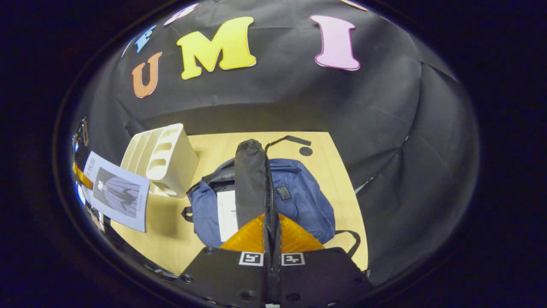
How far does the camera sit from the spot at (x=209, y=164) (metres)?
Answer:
about 0.56 metres
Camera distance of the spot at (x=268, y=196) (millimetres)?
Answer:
about 147 millimetres
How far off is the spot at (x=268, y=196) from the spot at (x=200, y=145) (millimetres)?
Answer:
about 636 millimetres
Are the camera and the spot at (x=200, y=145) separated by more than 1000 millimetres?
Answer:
no
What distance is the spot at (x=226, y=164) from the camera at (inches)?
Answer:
about 20 inches
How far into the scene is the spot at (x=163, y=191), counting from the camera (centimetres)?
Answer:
about 44 centimetres
